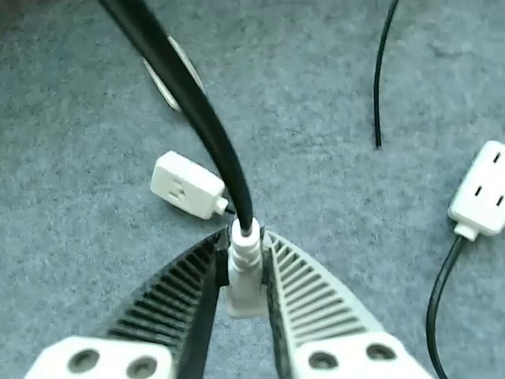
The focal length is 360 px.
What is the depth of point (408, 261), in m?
0.23
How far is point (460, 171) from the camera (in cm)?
22.8
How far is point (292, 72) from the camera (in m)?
0.26
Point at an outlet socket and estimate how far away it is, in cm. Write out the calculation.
Position in the image: (185, 185)
Opposite edges: (154, 167), (221, 204)
Size in the image = sqrt((221 - 154)^2 + (204 - 167)^2) = 77 px
Real size: about 5.4 cm
Depth = focal length * real size / size in the image = 360 * 5.4 / 77 = 25.2 cm
